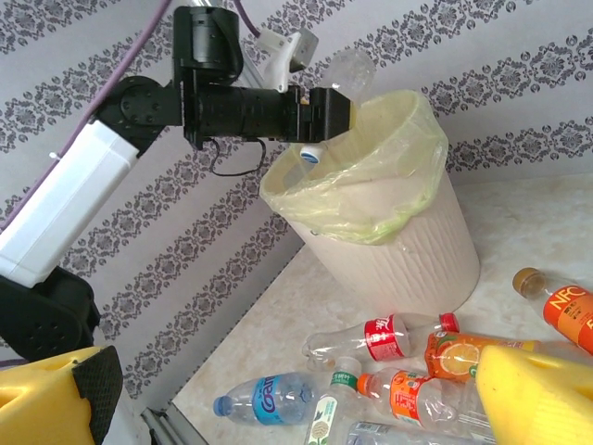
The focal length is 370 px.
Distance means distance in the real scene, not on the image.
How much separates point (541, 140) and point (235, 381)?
0.718 metres

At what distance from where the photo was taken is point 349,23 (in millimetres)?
710

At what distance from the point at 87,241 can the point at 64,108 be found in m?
0.269

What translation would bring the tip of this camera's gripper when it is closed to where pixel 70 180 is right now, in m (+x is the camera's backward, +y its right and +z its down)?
(-0.254, -0.217, -0.080)

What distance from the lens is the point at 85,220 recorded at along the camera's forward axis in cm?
36.4

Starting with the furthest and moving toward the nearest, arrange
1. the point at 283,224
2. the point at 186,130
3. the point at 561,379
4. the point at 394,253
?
the point at 283,224
the point at 394,253
the point at 186,130
the point at 561,379

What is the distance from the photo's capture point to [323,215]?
0.453 m

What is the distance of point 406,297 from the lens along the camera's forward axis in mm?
528

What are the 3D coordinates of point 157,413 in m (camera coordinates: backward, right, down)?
(-0.795, -0.305, 0.411)

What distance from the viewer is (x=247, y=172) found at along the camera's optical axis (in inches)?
38.07

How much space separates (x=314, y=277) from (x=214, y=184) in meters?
0.340

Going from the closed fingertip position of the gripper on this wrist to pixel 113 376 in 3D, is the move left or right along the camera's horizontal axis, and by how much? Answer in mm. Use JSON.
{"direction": "left", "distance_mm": 47}

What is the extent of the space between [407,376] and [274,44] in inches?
17.12

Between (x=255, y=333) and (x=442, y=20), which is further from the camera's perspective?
(x=255, y=333)

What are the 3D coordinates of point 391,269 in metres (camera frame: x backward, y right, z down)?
(-0.499, 0.130, 0.059)

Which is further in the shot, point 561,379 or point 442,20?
point 442,20

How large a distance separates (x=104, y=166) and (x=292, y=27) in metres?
0.609

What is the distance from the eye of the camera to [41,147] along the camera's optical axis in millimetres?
692

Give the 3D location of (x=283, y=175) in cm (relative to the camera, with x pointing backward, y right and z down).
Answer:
(-62.6, -2.2, -8.7)

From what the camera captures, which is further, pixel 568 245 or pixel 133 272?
pixel 133 272

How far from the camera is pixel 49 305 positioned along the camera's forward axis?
1.175 feet

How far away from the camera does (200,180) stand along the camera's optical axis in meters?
0.890

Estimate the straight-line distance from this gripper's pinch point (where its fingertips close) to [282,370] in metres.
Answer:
0.617

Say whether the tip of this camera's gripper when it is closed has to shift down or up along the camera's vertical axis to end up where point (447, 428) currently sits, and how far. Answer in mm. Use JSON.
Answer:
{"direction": "down", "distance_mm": 184}

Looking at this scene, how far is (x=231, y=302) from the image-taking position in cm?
93.9

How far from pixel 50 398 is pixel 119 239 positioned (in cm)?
78.4

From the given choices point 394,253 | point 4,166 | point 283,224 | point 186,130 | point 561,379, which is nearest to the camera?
point 561,379
